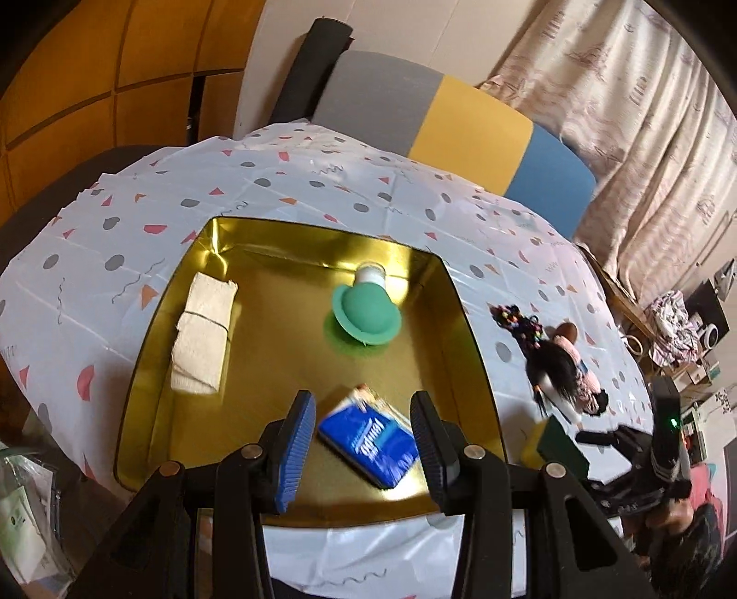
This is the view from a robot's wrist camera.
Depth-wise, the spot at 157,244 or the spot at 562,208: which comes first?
The spot at 157,244
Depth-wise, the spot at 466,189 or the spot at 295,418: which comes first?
The spot at 295,418
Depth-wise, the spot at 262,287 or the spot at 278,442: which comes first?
The spot at 278,442
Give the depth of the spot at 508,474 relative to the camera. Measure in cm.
Approx. 6.2 centimetres
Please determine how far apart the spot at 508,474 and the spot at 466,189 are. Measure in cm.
Approx. 94.5 centimetres
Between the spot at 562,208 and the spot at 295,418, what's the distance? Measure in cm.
Approx. 121.9 centimetres
